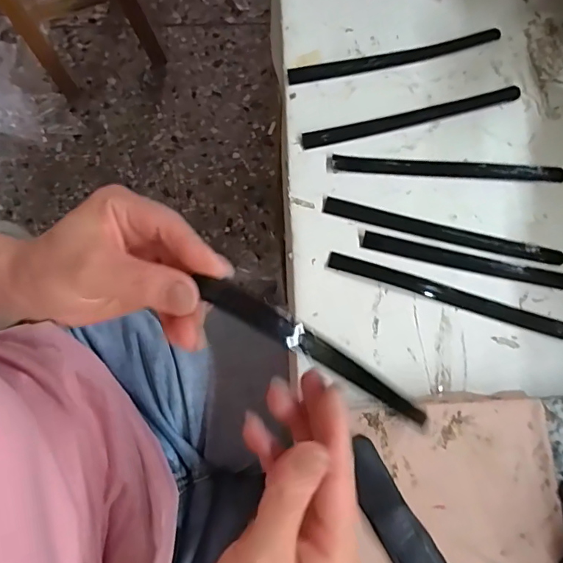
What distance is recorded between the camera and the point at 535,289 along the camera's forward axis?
0.352 metres

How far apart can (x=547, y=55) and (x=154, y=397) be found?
1.435 feet

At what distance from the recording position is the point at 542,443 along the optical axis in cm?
30.5

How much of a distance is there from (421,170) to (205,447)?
11.51 inches

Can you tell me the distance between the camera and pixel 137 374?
16.61 inches

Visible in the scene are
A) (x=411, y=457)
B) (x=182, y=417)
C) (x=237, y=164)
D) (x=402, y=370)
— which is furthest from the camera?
(x=237, y=164)

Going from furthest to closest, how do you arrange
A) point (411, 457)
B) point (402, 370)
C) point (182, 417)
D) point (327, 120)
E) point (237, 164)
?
point (237, 164) → point (182, 417) → point (327, 120) → point (402, 370) → point (411, 457)

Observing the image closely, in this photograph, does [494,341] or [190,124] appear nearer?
[494,341]

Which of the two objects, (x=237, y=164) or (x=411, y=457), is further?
(x=237, y=164)

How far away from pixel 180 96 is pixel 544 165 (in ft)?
3.283

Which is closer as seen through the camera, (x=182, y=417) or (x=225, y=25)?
(x=182, y=417)

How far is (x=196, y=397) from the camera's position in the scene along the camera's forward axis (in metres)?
0.418

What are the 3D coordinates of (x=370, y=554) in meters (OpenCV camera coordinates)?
(0.052, 0.160, 0.291)

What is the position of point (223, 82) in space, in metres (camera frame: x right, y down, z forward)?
(-0.144, -0.494, 1.187)

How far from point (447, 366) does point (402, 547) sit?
0.388ft

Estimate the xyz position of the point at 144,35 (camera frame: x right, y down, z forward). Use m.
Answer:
(-0.321, -0.577, 1.118)

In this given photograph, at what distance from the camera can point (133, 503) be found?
1.128 feet

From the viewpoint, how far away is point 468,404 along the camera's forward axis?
1.024 ft

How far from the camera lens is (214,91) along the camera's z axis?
1186 millimetres

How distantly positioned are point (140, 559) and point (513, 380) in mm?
287

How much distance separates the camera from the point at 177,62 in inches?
46.81

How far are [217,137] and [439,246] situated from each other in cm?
89.1

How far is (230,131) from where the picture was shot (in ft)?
3.794
